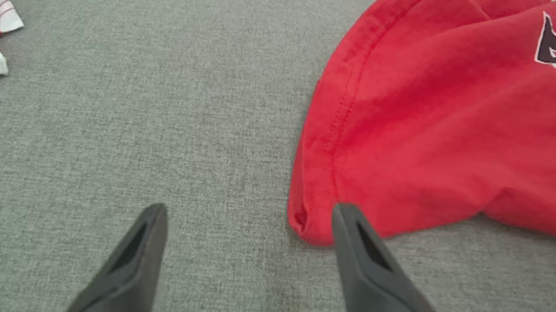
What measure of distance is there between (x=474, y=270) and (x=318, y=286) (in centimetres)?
5.9

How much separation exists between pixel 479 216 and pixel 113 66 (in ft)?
0.598

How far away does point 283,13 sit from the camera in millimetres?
280

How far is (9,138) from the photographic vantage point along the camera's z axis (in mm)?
165

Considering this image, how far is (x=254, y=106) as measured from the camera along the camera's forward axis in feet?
0.653

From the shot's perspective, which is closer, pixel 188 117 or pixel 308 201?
pixel 308 201

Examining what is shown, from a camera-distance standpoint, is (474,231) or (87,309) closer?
(87,309)

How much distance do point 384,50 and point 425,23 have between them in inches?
1.39

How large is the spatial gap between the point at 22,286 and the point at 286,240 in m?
0.091

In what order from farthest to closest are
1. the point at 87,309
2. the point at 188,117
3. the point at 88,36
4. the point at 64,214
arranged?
1. the point at 88,36
2. the point at 188,117
3. the point at 64,214
4. the point at 87,309

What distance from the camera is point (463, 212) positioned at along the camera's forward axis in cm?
16.4

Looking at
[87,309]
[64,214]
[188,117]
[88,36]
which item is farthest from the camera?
[88,36]

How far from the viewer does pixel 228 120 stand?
18.9cm

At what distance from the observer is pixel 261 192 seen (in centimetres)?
16.5

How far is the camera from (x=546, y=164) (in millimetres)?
188

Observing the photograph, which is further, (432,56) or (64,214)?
(432,56)

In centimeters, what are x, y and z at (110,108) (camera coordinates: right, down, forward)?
(-7.7, -2.2, 18.5)

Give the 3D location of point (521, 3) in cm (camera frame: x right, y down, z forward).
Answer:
(15.6, -9.8, 28.3)

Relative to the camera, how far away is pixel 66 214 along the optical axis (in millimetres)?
146

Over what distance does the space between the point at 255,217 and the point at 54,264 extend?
7.2cm

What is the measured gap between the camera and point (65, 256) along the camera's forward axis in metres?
0.135

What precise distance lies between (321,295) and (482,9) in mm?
220

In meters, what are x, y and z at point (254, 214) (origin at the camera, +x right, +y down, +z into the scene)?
(-0.010, 0.023, 0.157)
